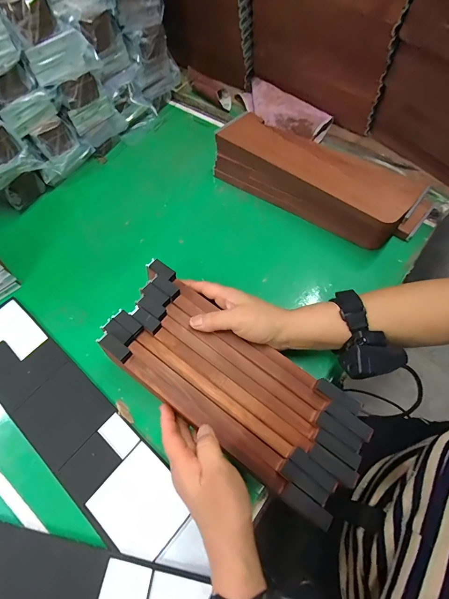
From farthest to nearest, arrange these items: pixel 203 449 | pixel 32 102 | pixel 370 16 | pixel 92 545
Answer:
pixel 32 102, pixel 370 16, pixel 92 545, pixel 203 449

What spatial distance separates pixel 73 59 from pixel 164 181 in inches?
8.30

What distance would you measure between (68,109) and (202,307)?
0.41m

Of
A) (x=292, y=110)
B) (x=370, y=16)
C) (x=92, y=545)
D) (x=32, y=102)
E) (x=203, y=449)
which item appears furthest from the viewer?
(x=292, y=110)

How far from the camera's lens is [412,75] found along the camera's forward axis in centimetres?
44.1

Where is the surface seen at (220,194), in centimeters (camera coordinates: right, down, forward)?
(-0.6, -18.1, 53.2)

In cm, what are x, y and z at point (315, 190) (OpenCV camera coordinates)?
(13.0, -15.4, 43.5)

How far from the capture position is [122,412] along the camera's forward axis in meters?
0.39

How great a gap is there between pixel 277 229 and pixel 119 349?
11.86 inches

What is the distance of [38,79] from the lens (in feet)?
1.47

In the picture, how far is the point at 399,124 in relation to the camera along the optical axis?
0.49 m

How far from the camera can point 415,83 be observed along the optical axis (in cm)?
44.5

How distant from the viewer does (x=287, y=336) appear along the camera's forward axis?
351mm

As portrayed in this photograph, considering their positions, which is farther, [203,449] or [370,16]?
[370,16]

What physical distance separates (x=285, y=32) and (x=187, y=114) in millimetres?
223

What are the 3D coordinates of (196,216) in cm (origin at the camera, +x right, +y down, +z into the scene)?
(-4.7, -14.0, 51.6)

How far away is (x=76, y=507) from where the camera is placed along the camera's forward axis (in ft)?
1.14

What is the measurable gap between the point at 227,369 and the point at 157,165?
1.349ft

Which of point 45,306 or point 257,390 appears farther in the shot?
point 45,306

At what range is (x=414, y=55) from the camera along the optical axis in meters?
0.42

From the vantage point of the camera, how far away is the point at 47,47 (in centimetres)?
43.9

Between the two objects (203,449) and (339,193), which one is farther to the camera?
(339,193)

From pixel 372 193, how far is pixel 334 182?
0.184 ft
